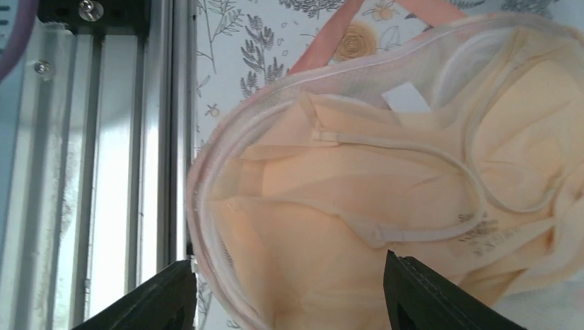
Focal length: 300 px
Q: Can you estimate how far the spot at (324, 46) is from the spot at (517, 187), in millimetres? Tell me briefly.
A: That's roughly 167 mm.
Q: Can you estimate how far the spot at (174, 49) is from the spot at (534, 172), in millimetres? Tell me briefly.
A: That's roughly 262 mm.
Q: Can you estimate how far the spot at (36, 111) is from the spot at (277, 225), in millimetres? Tell me briefly.
A: That's roughly 176 mm.
Q: What's the depth of the spot at (38, 169) in this frame, in millimetres? Tell me briefly.
A: 190 mm from the camera.
Q: 400 mm — is the spot at (534, 172) closer than that to the camera? Yes or no?
A: Yes.
Q: Distance of the spot at (324, 46) from camera < 130 mm? Yes or no?
A: No.
Q: 270 mm — is the spot at (517, 187) closer than that to the camera? Yes or no?
A: Yes.
